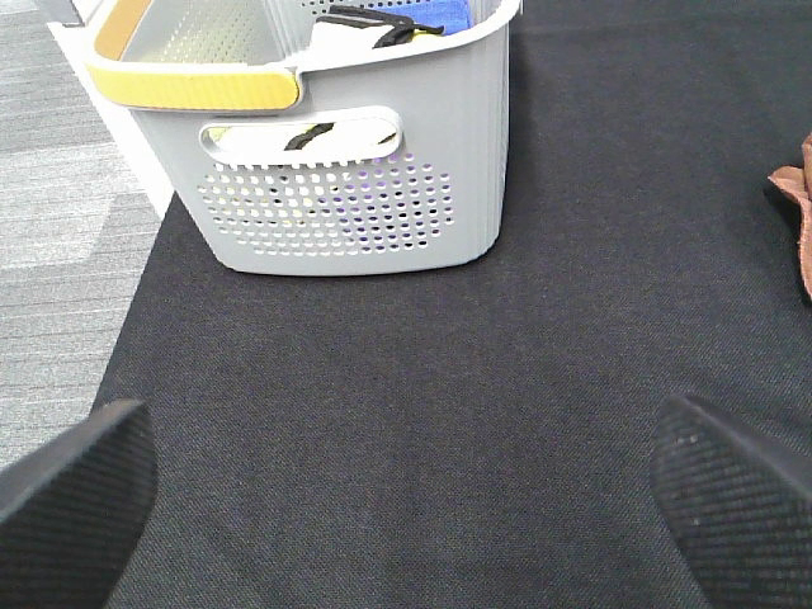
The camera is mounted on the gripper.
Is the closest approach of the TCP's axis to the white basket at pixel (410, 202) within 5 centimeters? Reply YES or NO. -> YES
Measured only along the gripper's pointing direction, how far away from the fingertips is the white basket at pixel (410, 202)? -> 28.4 centimeters
